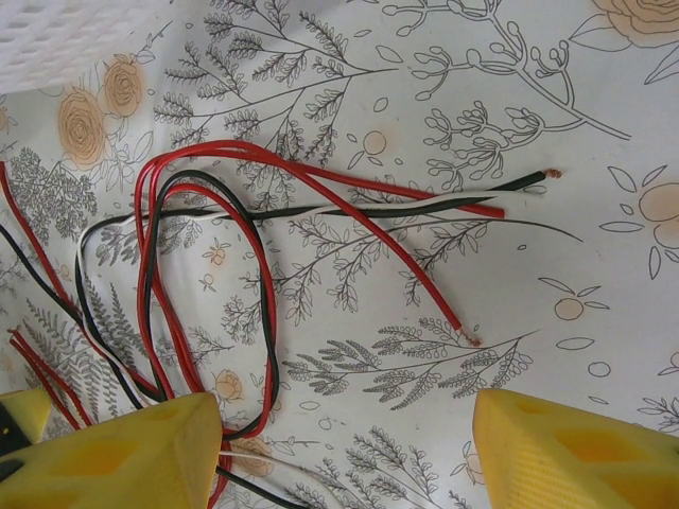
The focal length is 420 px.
Input: Which way, up or down in the wrist camera picture, should the jaws move so they point straight at the white perforated plastic basket located at [53, 39]?
[A] down
[B] up
Output: B
Input: The white perforated plastic basket located at [53, 39] — how far ahead of the fingertips along the approach axis?
[A] 10.4 cm
[B] 6.4 cm
[C] 2.4 cm
[D] 3.9 cm
Output: A
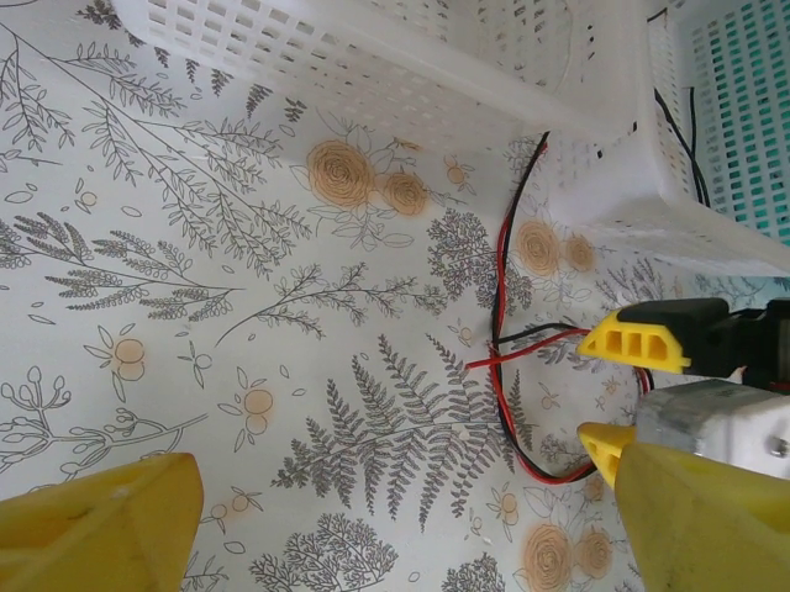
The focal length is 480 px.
Input: Which way, up or down in the wrist camera picture, should the jaws move so they point straight at the white basket located at [446, 74]?
[A] down
[B] up
Output: B
Input: The white basket located at [446, 74] — how far ahead of the fingertips along the approach axis?
[A] 12.3 cm
[B] 6.8 cm
[C] 22.4 cm
Output: A
